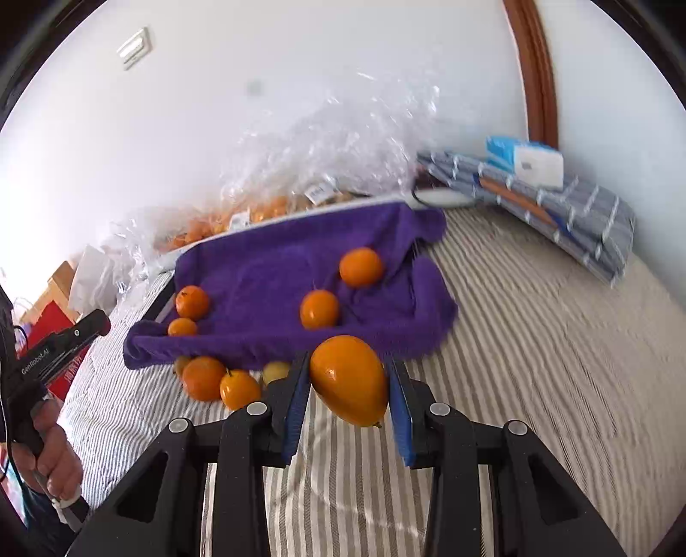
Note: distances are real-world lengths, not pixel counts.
### how far away is pixel x=464, y=360 from pixel x=494, y=414
About 0.047 meters

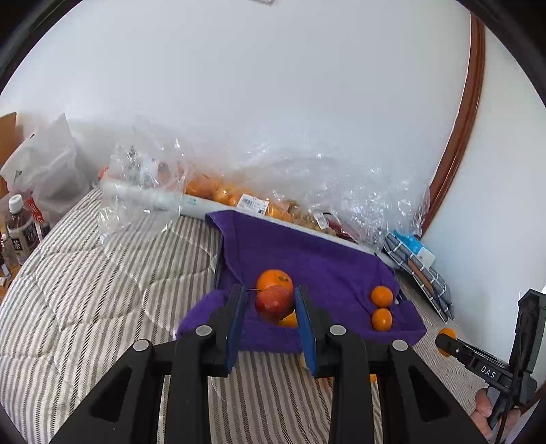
### how far away is pixel x=397, y=233 from pixel x=215, y=261
About 0.461 meters

